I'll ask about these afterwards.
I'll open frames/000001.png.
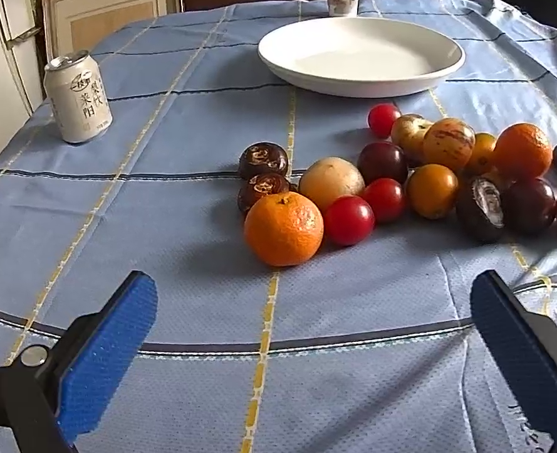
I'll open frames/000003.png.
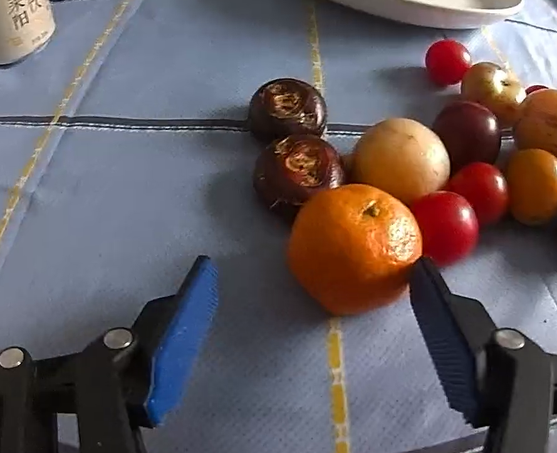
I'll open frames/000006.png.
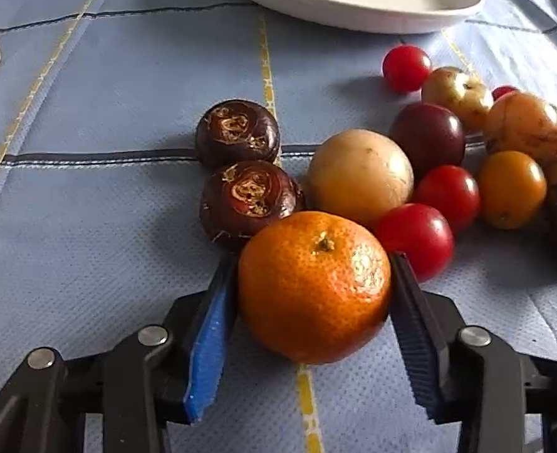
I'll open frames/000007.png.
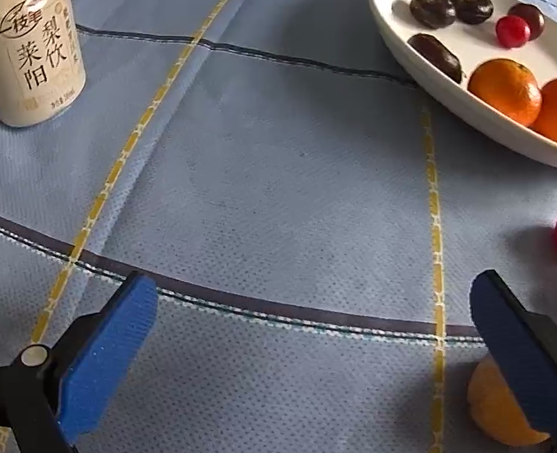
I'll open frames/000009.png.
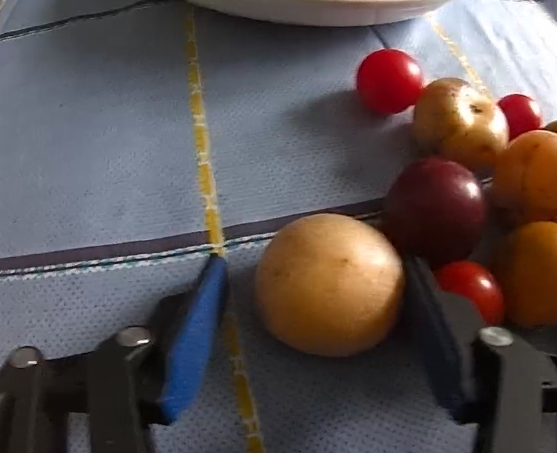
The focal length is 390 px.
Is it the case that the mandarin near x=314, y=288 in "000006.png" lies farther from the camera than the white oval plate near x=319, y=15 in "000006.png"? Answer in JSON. {"answer": false}
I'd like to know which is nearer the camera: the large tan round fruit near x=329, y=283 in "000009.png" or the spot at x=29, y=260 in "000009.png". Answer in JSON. {"answer": "large tan round fruit near x=329, y=283 in \"000009.png\""}
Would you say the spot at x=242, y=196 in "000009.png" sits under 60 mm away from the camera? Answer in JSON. {"answer": false}
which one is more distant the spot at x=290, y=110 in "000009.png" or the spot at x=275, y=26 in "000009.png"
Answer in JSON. {"answer": "spot at x=275, y=26 in \"000009.png\""}
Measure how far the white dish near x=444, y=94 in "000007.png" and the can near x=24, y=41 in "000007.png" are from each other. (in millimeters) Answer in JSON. {"answer_mm": 226}
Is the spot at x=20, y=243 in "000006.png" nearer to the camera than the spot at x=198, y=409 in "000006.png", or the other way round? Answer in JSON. {"answer": "spot at x=198, y=409 in \"000006.png\""}
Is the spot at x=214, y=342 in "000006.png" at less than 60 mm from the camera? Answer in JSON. {"answer": false}
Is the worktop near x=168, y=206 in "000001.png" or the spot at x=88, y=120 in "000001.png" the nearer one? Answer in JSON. {"answer": "worktop near x=168, y=206 in \"000001.png\""}
